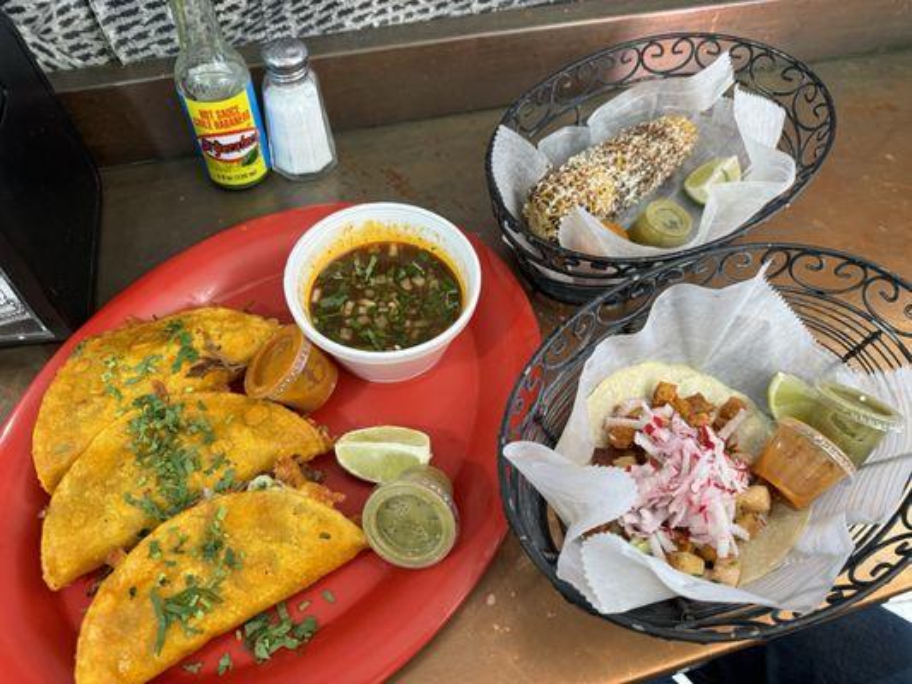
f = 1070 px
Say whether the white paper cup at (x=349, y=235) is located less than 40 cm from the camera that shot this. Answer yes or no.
no
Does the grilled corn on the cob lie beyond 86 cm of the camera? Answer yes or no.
no
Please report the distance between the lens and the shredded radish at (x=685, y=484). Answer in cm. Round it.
~56 cm
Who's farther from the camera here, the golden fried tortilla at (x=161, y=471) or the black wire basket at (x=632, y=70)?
the black wire basket
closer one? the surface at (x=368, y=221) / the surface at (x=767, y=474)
the surface at (x=767, y=474)
